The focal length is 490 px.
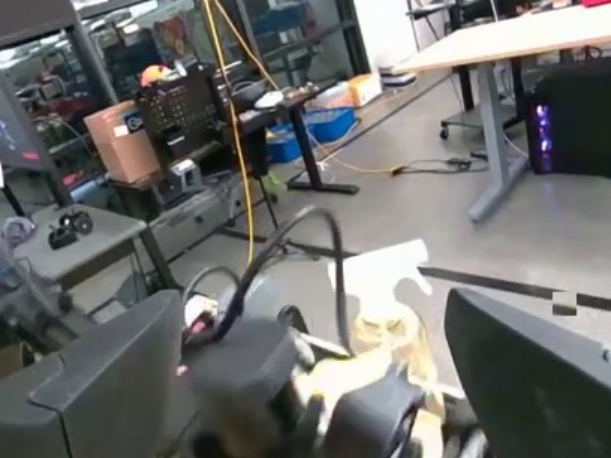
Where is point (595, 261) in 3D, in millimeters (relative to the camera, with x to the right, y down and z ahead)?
(1288, 144, 2249)

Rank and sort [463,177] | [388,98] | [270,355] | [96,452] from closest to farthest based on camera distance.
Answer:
[96,452] < [270,355] < [463,177] < [388,98]

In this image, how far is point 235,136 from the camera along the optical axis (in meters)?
2.963

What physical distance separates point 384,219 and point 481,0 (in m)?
1.529

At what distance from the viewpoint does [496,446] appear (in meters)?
0.091

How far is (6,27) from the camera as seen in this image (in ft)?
10.994

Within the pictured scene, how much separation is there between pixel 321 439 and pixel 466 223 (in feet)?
9.085

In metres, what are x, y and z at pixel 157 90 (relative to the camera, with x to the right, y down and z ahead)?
(-0.770, -0.721, 2.492)

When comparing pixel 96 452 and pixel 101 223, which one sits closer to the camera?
pixel 96 452

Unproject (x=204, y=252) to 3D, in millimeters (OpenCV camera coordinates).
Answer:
(-747, 171, 3553)

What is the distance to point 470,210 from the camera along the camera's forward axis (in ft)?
9.762

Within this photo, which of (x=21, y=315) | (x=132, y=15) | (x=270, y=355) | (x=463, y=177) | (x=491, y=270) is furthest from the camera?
(x=132, y=15)

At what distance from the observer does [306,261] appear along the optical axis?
9.990 feet

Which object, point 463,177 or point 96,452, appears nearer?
point 96,452

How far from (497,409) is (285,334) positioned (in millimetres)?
212

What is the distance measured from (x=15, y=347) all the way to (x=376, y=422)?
1.033 feet

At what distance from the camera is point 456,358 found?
0.340 ft

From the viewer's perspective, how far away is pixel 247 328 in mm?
310

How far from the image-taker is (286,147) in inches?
185.57

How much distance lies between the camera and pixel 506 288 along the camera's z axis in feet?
7.417

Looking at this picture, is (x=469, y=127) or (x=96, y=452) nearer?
(x=96, y=452)

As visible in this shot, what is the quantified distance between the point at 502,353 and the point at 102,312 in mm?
3281

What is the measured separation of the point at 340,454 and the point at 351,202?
3.387 m
